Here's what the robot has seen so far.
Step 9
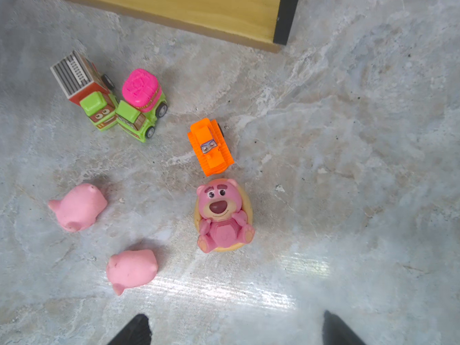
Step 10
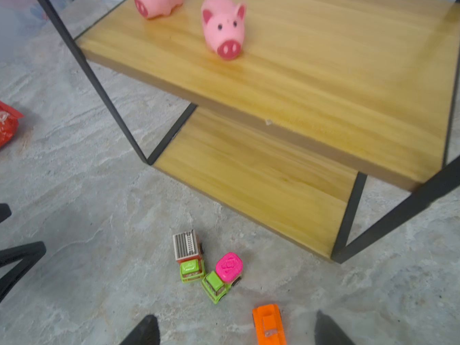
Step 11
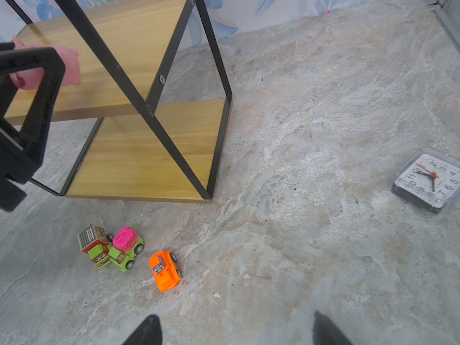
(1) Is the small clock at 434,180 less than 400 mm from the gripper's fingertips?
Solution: yes
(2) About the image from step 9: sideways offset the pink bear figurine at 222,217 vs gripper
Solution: Roughly 9 mm to the left for the pink bear figurine at 222,217.
